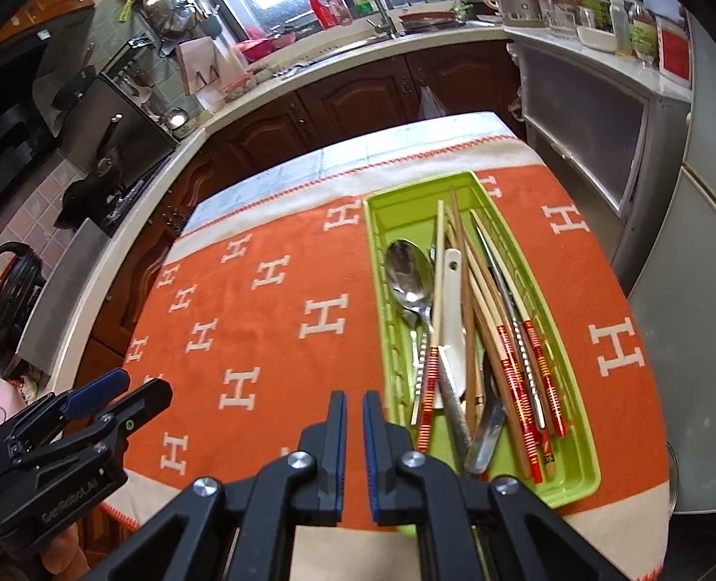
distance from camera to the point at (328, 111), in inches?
35.3 in
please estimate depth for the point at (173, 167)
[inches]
27.8 in
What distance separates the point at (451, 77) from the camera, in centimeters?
79.4 cm
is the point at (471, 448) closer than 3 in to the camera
no
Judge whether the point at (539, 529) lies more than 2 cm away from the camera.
yes
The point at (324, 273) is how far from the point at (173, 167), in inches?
27.6 in
